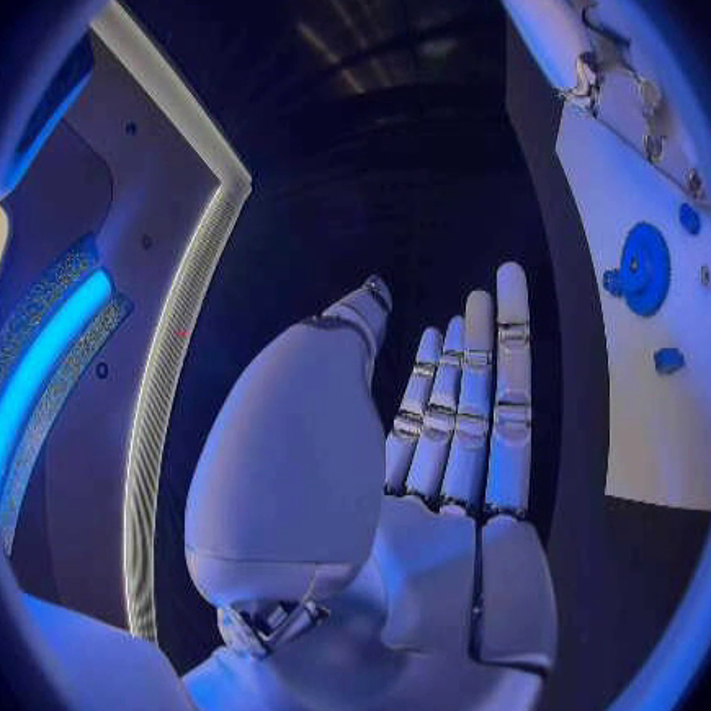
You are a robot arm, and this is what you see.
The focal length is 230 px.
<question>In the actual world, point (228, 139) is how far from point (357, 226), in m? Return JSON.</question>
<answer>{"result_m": 1.23}</answer>
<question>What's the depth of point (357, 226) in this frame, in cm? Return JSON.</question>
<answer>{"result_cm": 80}</answer>
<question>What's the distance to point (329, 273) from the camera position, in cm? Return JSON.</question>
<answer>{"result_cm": 78}</answer>
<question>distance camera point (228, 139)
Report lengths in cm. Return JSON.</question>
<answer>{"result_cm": 110}</answer>
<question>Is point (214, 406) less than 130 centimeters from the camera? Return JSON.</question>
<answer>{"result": true}</answer>
